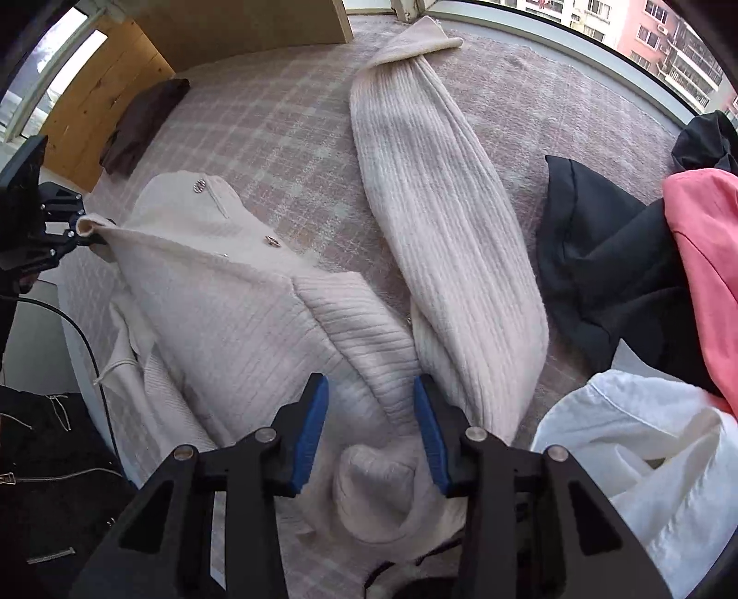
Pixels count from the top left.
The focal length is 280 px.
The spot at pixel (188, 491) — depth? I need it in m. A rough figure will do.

That's 0.05 m.

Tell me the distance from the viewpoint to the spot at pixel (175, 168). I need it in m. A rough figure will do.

Around 0.29 m.

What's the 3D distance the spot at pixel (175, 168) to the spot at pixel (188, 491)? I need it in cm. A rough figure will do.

About 41 cm, straight-line.

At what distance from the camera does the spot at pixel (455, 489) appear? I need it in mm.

I'd estimate 67 mm.

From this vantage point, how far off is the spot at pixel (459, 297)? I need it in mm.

136 mm, roughly.

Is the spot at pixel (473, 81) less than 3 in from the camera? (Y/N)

N

